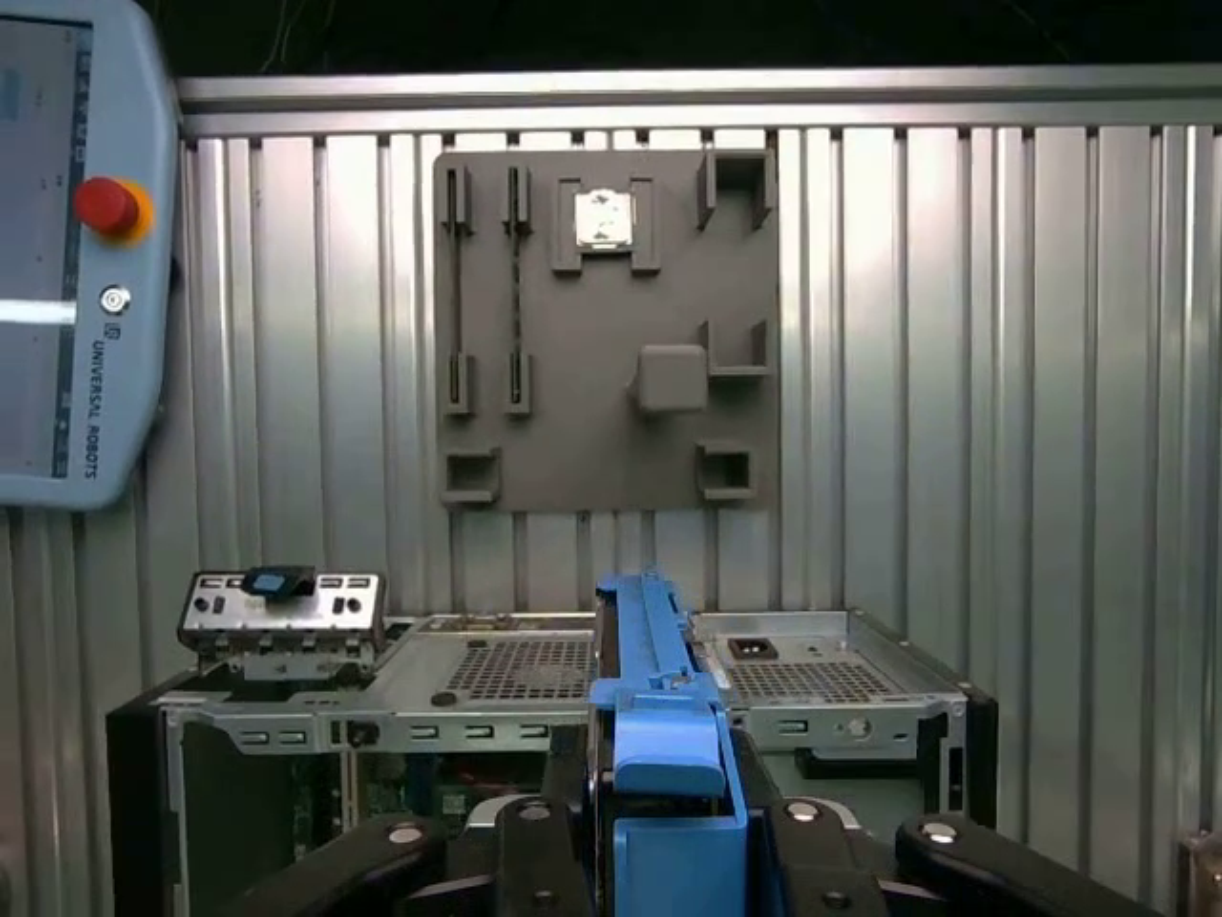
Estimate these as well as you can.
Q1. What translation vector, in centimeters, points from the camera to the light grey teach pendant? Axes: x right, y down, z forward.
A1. (-30.8, -5.1, 43.1)

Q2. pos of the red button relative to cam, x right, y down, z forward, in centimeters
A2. (-27.6, -14.4, 40.9)

